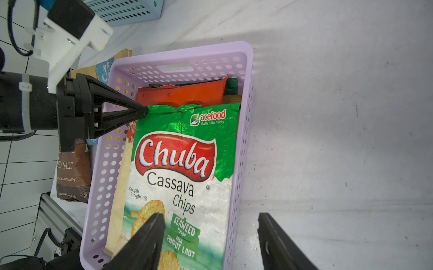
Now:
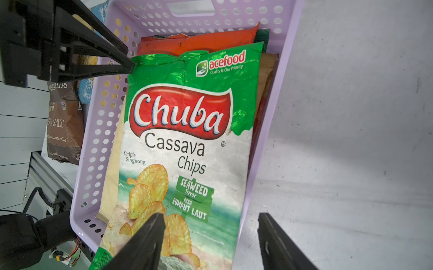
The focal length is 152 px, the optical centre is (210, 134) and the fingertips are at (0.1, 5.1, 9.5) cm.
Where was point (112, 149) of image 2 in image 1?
[116, 186]
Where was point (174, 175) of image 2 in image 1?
[170, 212]
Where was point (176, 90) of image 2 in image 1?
[174, 137]
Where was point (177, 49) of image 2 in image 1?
[167, 99]
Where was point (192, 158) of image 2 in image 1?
[184, 198]
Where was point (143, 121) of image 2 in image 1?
[147, 162]
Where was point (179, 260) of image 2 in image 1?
out of view
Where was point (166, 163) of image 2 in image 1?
[164, 200]
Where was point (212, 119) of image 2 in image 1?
[200, 163]
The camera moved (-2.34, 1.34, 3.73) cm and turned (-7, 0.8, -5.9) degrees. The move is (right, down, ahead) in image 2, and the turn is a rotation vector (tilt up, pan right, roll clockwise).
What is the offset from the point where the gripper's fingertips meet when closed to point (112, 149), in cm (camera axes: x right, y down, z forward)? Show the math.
Same point in image 1: (116, 186)
Lens distortion: small
With the camera's turn undone = (116, 186) rotated by (7, -0.8, 5.9) degrees = (112, 157)
Disparity in y = 157 − 149 = 8 px, too small to triangulate
Estimated depth ≈ 24.9 cm
Right of the camera ≈ -16.2 cm
Down from the camera ≈ 2.2 cm
From the fingertips = (right, down, depth) − fingertips = (-16.2, 2.2, 24.9) − (0.1, 5.1, 9.5) = (-16.3, -2.9, 15.4) cm
Would the fingertips close on that exact spot? no
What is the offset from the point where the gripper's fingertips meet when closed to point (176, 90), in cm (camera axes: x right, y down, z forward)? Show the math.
Same point in image 1: (174, 137)
Lens distortion: small, but non-square pixels can throw off triangulation
Estimated depth ≈ 18.1 cm
Right of the camera ≈ -4.1 cm
Down from the camera ≈ -5.0 cm
From the fingertips = (right, down, depth) − fingertips = (-4.1, -5.0, 18.1) − (0.1, 5.1, 9.5) = (-4.2, -10.1, 8.6) cm
Would the fingertips close on that exact spot? no
